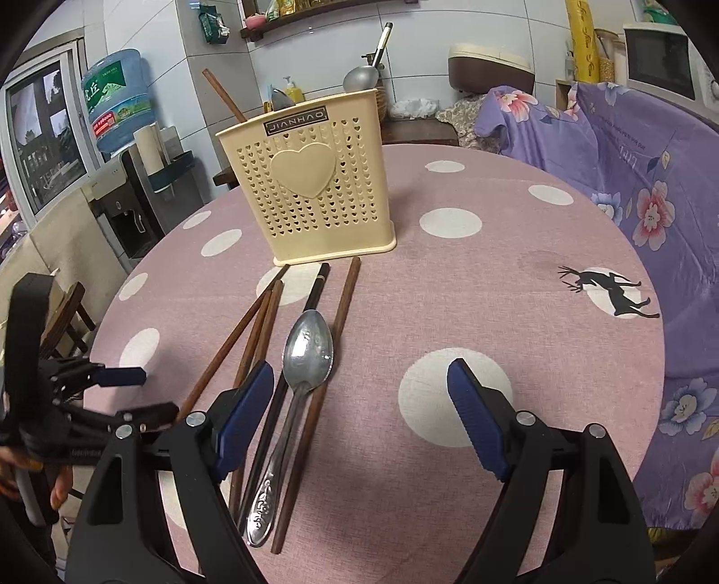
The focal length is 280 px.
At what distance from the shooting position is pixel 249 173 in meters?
0.219

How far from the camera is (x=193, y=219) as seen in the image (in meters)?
0.508

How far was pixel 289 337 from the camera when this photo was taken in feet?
0.602

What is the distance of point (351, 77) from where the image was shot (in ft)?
0.677

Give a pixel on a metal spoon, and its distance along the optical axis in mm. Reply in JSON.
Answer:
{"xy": [308, 351], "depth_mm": 172}

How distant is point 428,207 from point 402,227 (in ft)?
0.188

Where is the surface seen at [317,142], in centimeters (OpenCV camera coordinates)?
(-3.5, -11.9, 19.9)

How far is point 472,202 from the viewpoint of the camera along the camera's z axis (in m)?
0.323

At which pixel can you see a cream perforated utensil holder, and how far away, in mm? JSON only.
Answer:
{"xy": [315, 188], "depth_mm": 229}

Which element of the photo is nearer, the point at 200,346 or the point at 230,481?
the point at 230,481

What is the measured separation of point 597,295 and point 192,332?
38.5 centimetres

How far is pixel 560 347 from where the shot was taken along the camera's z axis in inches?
6.13

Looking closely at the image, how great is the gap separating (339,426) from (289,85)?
1.230 metres

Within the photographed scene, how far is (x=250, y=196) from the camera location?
235 millimetres

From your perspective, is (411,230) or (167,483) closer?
(167,483)

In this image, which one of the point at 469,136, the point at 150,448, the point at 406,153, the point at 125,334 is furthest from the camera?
the point at 469,136

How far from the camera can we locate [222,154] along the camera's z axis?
0.842 metres

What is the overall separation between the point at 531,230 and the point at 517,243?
0.037 metres

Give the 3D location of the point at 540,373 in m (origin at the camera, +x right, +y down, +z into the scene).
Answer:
(0.118, 0.055, 0.147)
